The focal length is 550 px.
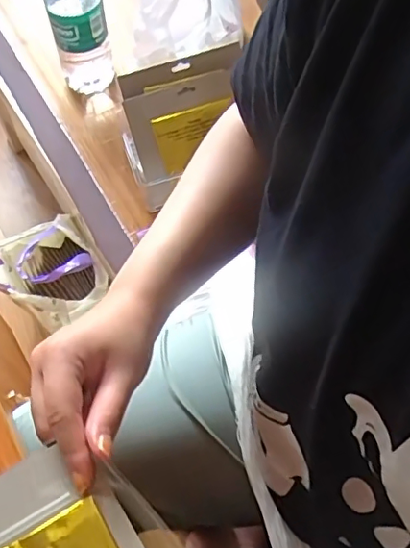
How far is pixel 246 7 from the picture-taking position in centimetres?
119.7

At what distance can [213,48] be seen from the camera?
0.823 meters

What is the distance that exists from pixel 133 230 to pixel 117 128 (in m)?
0.190

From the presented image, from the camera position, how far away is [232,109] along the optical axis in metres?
0.470

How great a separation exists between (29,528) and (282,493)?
210 mm

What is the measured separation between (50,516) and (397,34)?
299 mm

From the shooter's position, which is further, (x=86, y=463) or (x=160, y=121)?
(x=160, y=121)

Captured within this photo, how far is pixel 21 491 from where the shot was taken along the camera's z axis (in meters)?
0.312

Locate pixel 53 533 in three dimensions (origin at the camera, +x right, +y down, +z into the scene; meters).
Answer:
(-0.085, 0.144, 0.301)

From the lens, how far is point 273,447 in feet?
1.386

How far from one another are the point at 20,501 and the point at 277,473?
8.06 inches

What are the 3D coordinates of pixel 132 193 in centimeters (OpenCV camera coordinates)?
(-11.1, -12.2, 82.6)

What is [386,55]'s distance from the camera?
233 millimetres

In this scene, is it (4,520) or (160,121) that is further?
(160,121)

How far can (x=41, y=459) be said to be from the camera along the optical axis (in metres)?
0.321

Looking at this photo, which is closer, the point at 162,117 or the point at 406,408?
the point at 406,408

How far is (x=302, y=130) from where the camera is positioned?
11.24 inches

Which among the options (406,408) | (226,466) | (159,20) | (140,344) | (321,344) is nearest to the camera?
(406,408)

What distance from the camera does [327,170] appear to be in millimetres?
267

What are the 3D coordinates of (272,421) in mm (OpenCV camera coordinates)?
(47, 106, 400)

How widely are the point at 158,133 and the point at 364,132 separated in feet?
1.997

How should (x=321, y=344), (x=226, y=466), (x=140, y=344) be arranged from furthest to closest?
(x=226, y=466), (x=140, y=344), (x=321, y=344)

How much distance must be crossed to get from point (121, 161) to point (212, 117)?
15.6cm
